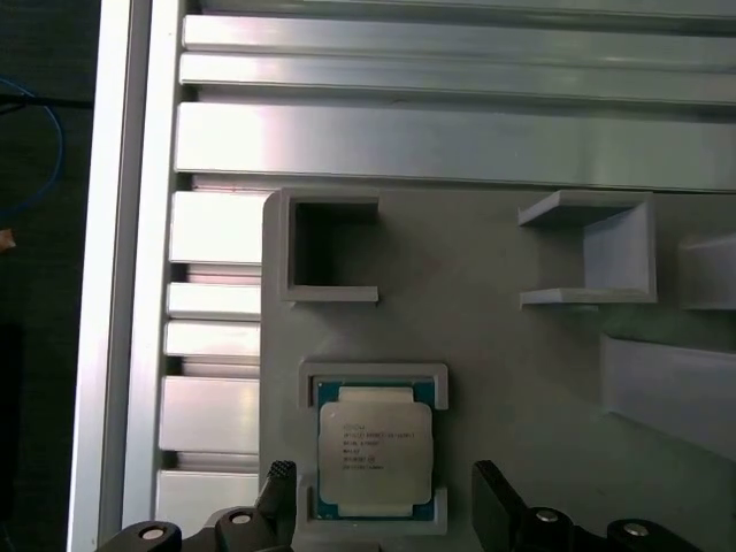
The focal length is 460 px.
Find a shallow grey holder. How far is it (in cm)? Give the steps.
Pixel: (614, 221)
Opposite edges: (584, 191), (588, 303)
Span in pixels = √((588 − 584)² + (303 − 191)²) = 112 px
Physical span ≈ 3.8 cm
Distance from the camera = focal length × physical span / span in pixels = 460 × 3.8 / 112 = 15.6 cm
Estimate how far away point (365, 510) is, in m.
0.173
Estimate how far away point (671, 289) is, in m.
0.191
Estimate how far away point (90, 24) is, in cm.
106.4
